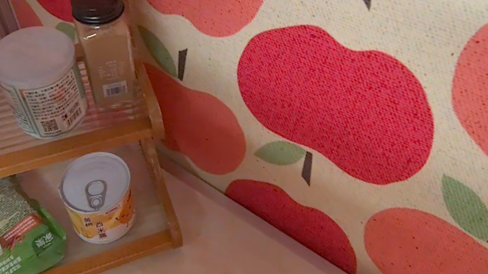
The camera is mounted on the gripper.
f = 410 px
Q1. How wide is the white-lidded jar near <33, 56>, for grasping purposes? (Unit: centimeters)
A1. The breadth of the white-lidded jar near <33, 56> is about 6.1 centimeters.

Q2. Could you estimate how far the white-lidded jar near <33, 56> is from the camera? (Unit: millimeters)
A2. The estimated depth of the white-lidded jar near <33, 56> from the camera is 348 millimeters.

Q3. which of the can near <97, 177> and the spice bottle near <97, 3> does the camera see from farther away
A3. Depth comparison of the can near <97, 177> and the spice bottle near <97, 3>: the farther is the can.

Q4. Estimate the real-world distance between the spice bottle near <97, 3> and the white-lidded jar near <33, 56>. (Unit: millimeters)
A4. A straight line from the spice bottle near <97, 3> to the white-lidded jar near <33, 56> would be 71 millimeters long.

